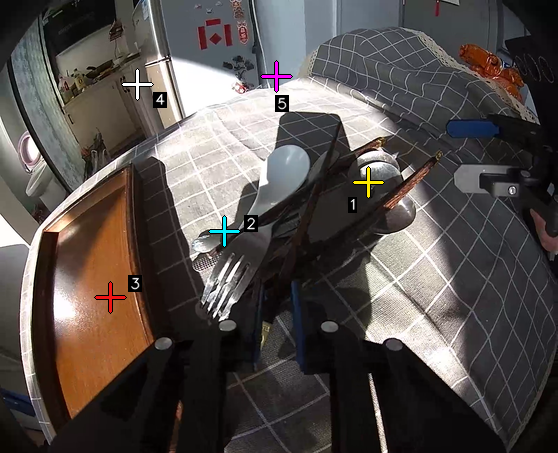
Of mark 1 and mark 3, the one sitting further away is mark 1.
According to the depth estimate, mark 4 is 730 mm from the camera.
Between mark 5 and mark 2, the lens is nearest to mark 2.
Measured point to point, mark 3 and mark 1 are 240 mm apart.
